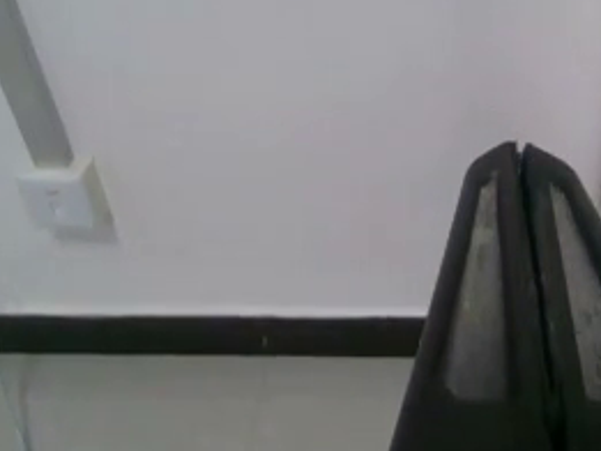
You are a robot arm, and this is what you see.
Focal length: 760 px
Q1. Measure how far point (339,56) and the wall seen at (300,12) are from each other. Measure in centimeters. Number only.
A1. 4.9

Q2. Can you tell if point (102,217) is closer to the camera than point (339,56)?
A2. no

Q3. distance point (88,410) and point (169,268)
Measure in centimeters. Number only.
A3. 18.4

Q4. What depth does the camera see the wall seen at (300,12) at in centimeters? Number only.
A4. 63.4

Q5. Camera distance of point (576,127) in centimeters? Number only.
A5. 65.8

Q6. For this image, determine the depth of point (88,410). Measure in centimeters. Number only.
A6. 87.5

